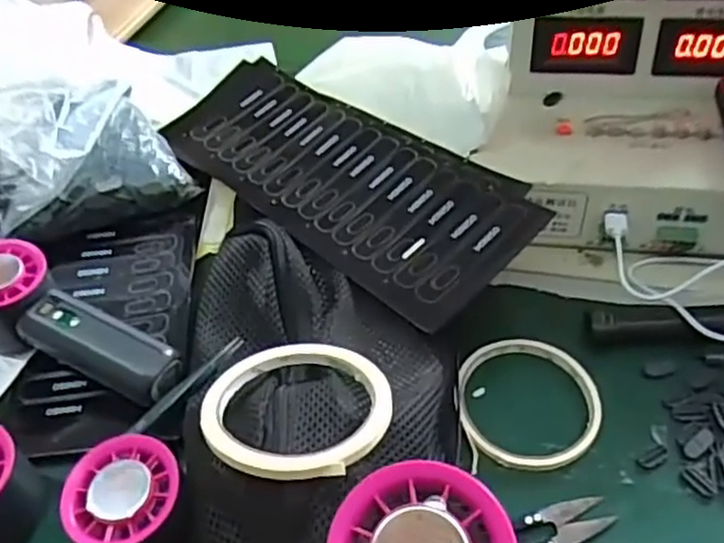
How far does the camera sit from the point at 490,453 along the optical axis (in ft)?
1.329

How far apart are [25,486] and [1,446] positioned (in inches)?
1.38

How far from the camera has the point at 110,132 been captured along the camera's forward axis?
0.557 meters

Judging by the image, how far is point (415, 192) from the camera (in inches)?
19.49

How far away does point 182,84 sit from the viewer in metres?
0.714

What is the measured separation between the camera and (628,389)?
43.5cm

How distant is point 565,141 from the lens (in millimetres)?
519

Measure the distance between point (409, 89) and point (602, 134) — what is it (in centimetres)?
14.7

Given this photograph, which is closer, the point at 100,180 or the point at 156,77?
the point at 100,180

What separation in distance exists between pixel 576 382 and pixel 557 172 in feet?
0.474

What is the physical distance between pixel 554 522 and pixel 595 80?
0.343 meters

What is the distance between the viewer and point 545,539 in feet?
1.224

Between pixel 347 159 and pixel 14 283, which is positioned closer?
pixel 14 283

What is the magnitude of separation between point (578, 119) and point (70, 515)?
0.429 metres

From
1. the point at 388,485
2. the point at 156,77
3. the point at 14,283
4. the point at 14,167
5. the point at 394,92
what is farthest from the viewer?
the point at 156,77

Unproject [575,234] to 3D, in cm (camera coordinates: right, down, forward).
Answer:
(15.1, -2.6, 51.0)

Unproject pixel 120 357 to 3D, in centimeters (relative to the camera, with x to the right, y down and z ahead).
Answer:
(-14.3, 5.1, 42.4)

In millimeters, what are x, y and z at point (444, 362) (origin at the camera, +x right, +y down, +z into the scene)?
(50, 55, 436)

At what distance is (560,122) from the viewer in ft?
1.763

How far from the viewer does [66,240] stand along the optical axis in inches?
21.27

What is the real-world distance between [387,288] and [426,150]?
4.92 inches

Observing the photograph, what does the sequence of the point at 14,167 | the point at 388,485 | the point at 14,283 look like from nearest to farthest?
1. the point at 388,485
2. the point at 14,283
3. the point at 14,167

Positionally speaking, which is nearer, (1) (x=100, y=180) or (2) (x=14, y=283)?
(2) (x=14, y=283)
